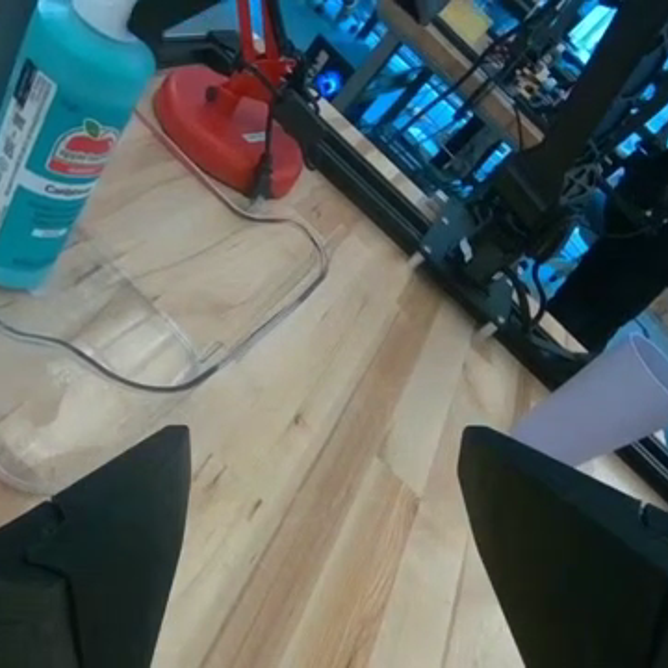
* **end effector tip to the blue bottle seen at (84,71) distance:** 7.6 in
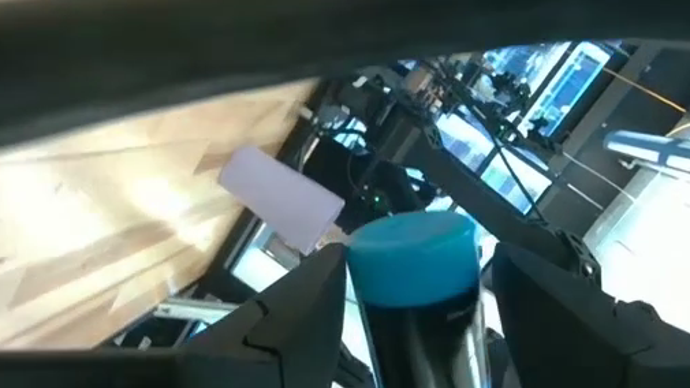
* **end effector tip to the small blue-capped paint bottle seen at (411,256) distance:** 0.7 in
